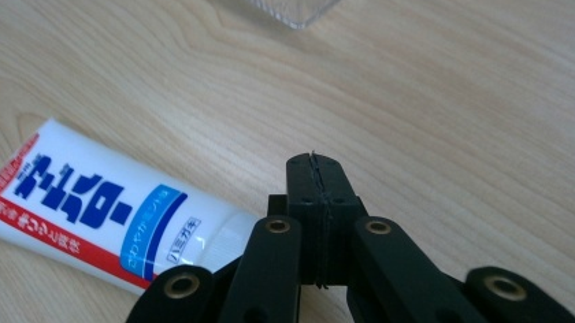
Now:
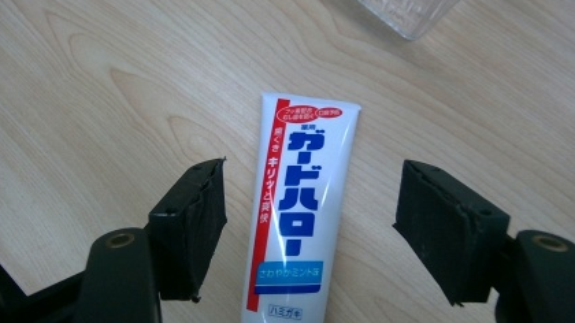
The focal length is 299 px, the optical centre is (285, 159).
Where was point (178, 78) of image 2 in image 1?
[42, 76]
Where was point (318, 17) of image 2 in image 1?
[202, 13]
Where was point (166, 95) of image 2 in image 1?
[23, 93]
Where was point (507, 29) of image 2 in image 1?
[402, 13]
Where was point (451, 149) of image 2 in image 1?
[339, 134]
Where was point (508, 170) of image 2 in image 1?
[411, 154]
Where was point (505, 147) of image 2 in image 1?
[406, 128]
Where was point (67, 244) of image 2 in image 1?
out of view
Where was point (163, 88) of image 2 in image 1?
[22, 86]
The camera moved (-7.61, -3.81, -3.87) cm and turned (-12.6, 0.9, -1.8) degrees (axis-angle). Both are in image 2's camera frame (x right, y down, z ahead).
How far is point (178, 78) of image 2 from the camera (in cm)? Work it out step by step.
In image 1: (42, 76)
Lens distortion: small
Without the rotation = (42, 76) rotated by (12.6, -0.9, 1.8) degrees = (14, -11)
Disparity in x = 14 - 178 = -164 px
Pixels from centre = 14 - 285 = -271 px
Depth = (focal length * move right - pixels from centre * move ahead) / disparity = (299 * (-7.61) - (-271) * (-3.87)) / (-164) = (-2275.39 - 1048.77) / (-164) = -3324.16 / (-164) = 20.3 cm
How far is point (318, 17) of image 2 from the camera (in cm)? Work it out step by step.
In image 1: (202, 13)
Lens distortion: small
Without the rotation = (202, 13) rotated by (12.6, -0.9, 1.8) degrees = (190, -84)
Disparity in x = 190 - 318 = -128 px
Pixels from centre = 190 - 285 = -95 px
Depth = (focal length * move right - pixels from centre * move ahead) / disparity = (299 * (-7.61) - (-95) * (-3.87)) / (-128) = (-2275.39 - 367.65) / (-128) = -2643.04 / (-128) = 20.6 cm
